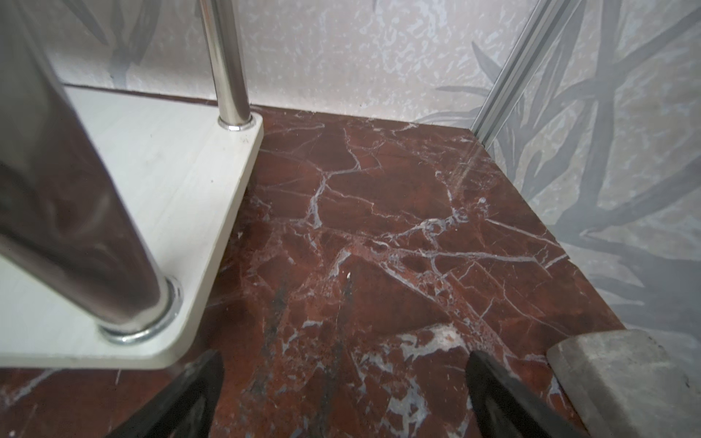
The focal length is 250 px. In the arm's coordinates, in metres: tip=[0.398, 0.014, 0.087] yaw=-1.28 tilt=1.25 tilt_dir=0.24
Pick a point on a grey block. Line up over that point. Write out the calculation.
Grey block: pixel (623, 379)
Spot straight below the gripper: (321, 407)
Gap right in the picture: about 0.184 m
Gap up in the picture: about 0.010 m
Picture right, in the arm's axes = (cos(yaw), sin(yaw)) = (cos(-1.28), sin(-1.28)) = (0.287, -0.958)
Picture up, in the arm's axes = (-sin(yaw), cos(yaw)) = (0.958, 0.287)
Move = gap right * picture right + gap up * picture up = 0.184 * (0.287, -0.958) + 0.010 * (0.958, 0.287) = (0.062, -0.173) m
New position = tip + move = (0.398, 0.014) + (0.062, -0.173) = (0.460, -0.159) m
Length of the move = sqrt(0.062^2 + (-0.173)^2) = 0.184 m
Lined up before moving (within 0.02 m)? 0.184 >= 0.02, so no
